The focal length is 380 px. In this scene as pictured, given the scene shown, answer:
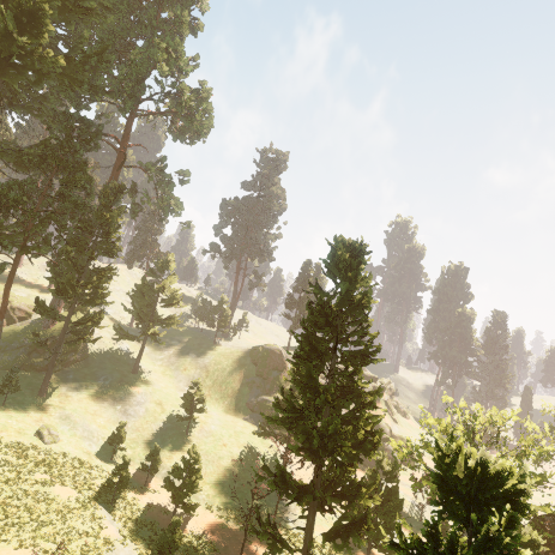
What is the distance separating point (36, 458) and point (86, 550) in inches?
403

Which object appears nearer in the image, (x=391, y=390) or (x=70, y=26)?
(x=70, y=26)

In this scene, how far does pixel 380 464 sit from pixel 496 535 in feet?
64.7

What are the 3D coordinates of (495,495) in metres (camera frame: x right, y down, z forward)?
(6.93, 6.98, 12.81)

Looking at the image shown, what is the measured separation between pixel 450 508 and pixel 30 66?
152 feet

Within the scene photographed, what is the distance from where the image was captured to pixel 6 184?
33.9 meters

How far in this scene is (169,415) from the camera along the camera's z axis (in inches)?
1769

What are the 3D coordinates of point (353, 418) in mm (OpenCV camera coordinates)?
(4535, 8653, 23931)

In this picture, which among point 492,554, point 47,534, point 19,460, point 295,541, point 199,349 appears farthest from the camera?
point 199,349

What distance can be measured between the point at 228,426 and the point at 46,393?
68.4 ft

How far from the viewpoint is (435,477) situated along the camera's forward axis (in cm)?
1363

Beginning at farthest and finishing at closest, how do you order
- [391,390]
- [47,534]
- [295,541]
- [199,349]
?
[391,390], [199,349], [295,541], [47,534]

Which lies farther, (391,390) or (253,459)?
(391,390)

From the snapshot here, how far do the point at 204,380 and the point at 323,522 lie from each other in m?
26.3

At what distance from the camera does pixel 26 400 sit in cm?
3768

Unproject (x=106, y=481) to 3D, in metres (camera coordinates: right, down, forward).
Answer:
(-13.54, 16.00, 29.74)

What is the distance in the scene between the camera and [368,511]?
76.3 feet

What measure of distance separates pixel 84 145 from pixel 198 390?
98.2 ft

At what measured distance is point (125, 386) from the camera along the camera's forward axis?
46.6 metres

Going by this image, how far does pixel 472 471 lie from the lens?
1239 cm

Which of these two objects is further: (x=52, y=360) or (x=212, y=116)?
(x=212, y=116)

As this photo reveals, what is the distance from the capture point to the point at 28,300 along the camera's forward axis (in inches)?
2056

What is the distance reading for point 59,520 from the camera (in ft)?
81.8
